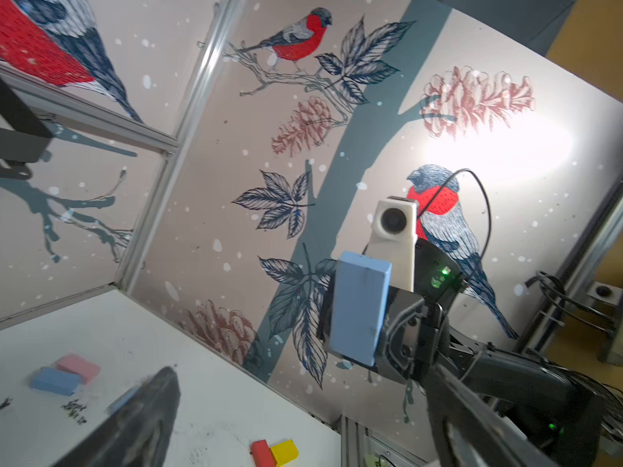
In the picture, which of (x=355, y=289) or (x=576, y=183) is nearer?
(x=355, y=289)

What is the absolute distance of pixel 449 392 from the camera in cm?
8.3

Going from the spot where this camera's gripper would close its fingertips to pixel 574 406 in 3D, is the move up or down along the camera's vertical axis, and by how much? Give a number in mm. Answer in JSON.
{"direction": "down", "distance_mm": 158}

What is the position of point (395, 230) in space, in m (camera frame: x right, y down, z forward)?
(0.073, -0.003, 0.236)

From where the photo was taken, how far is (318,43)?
62.2 cm

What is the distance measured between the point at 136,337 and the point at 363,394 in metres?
0.586

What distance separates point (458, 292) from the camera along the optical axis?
1.000 ft

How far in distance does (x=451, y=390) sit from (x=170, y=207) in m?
0.809

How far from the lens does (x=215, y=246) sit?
723 mm

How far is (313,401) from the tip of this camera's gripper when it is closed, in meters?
0.747

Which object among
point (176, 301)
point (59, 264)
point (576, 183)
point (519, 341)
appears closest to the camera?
point (59, 264)

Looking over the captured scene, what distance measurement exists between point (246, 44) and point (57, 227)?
1.953 feet

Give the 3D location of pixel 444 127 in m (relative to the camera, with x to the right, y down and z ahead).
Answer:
(0.299, -0.226, 0.603)

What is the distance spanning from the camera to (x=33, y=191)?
0.459 m

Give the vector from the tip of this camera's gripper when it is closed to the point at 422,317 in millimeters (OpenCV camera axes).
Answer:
(94, 15, 123)

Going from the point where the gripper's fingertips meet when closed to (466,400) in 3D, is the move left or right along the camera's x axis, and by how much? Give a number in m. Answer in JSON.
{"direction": "right", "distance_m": 0.049}

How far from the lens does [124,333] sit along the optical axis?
0.596 m

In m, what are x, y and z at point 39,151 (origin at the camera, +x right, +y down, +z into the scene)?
(-0.325, -0.092, 0.296)

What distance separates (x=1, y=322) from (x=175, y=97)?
22.86 inches

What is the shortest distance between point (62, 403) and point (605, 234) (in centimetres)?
109.9

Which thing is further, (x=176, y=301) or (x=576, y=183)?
(x=176, y=301)

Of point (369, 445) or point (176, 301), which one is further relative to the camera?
point (176, 301)

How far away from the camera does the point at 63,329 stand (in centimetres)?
52.7

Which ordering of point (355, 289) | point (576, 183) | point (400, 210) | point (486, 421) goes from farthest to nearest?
1. point (576, 183)
2. point (400, 210)
3. point (355, 289)
4. point (486, 421)

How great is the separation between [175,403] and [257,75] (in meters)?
0.726

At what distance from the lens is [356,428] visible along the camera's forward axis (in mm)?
706

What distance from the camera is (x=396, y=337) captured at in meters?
0.182
